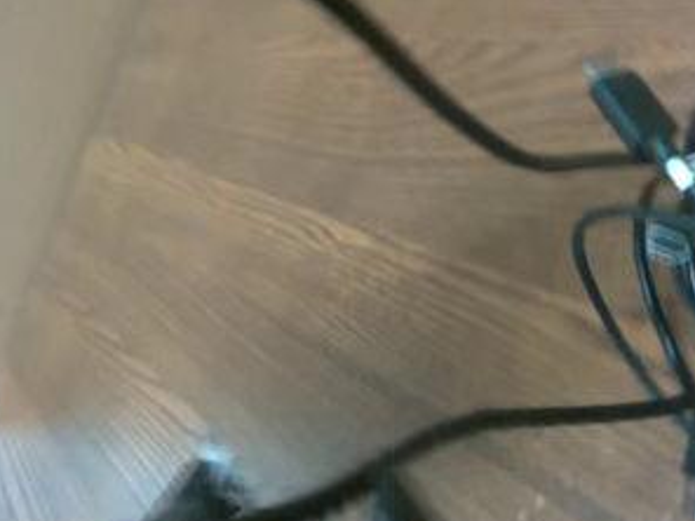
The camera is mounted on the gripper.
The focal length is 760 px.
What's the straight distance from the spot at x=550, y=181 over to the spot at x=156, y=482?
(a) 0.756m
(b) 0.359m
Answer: b
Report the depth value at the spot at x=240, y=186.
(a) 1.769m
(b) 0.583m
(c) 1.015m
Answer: b
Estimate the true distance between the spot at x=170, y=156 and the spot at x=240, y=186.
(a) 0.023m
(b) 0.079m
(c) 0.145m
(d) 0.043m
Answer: c
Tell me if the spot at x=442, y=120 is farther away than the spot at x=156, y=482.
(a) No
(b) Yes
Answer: a
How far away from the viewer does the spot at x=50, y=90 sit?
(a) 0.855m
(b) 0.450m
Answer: a
